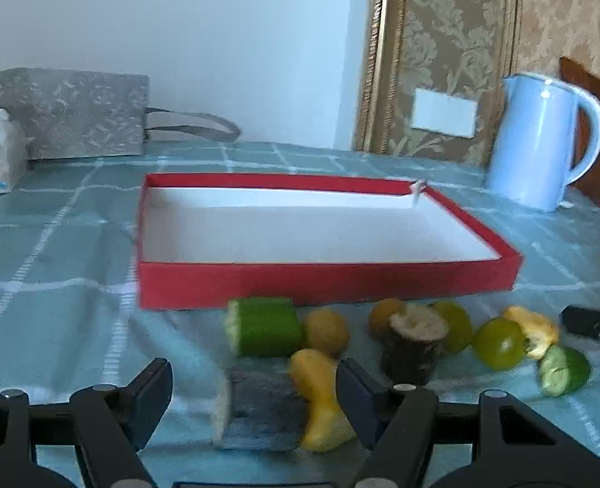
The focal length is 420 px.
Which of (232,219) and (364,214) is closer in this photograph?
(232,219)

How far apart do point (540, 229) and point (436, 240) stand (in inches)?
9.94

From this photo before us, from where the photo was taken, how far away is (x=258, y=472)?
155mm

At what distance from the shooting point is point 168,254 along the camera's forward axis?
1.022ft

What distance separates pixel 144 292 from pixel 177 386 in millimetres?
69

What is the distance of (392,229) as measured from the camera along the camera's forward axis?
1.402 ft

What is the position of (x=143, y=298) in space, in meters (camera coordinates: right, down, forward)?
(-0.094, 0.033, 0.240)

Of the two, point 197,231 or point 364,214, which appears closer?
point 197,231

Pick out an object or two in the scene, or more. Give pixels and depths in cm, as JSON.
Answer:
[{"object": "shallow red box", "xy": [325, 280], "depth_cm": 27.1}, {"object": "green round fruit", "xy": [498, 341], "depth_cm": 23.1}, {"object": "brownish round fruit", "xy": [325, 331], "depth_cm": 22.3}, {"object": "yellow wedge", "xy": [316, 400], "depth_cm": 16.7}, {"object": "bench", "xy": [36, 253], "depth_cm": 28.6}]

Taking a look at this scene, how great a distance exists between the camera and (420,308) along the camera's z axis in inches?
9.28

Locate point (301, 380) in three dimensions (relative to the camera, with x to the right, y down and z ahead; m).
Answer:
(0.001, 0.061, 0.180)

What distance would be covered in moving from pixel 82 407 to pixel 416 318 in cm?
18.5

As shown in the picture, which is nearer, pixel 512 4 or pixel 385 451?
pixel 385 451

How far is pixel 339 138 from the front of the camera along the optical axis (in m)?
0.91

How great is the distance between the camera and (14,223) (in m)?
0.33

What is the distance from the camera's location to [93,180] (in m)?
0.46

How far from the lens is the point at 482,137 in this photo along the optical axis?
0.93 meters

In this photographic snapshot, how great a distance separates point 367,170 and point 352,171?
0.03m
